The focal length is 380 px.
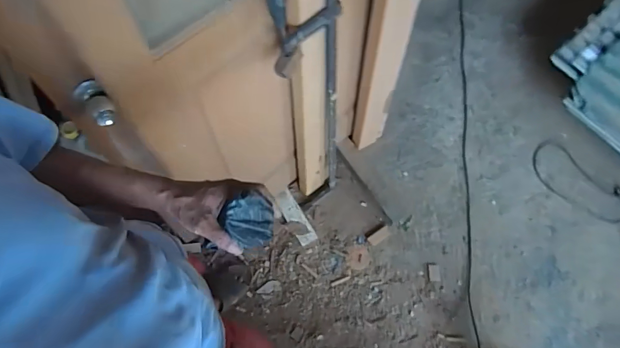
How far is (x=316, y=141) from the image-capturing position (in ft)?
4.035

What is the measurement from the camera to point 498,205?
164.9cm

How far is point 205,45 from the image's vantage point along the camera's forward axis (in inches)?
30.08

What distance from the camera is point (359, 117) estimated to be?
141.9cm

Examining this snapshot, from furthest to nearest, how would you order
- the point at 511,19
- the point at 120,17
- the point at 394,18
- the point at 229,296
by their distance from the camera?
the point at 511,19 > the point at 229,296 > the point at 394,18 > the point at 120,17

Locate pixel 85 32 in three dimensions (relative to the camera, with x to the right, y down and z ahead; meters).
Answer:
(-0.369, -0.232, 0.601)

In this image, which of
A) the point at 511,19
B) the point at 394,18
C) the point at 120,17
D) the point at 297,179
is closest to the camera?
the point at 120,17

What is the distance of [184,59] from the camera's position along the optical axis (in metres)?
0.749

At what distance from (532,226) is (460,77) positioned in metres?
0.707

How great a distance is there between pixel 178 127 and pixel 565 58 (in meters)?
1.568

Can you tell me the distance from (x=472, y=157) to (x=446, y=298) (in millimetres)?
625

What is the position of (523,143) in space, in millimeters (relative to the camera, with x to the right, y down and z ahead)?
(896, -126, 1728)

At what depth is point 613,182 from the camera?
5.395 ft

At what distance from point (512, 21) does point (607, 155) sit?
73.4 cm

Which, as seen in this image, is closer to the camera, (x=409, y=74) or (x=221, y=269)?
(x=221, y=269)

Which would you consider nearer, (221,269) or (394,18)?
(394,18)

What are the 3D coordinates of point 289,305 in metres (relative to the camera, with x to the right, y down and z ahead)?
(-0.077, 0.479, 1.360)

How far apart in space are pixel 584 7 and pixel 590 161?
2.335 feet

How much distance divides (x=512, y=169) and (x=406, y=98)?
0.532 meters

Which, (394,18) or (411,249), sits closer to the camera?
(394,18)

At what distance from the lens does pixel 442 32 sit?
1841 millimetres

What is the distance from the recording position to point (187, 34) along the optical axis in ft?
2.377

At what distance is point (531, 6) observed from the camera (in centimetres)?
194.5
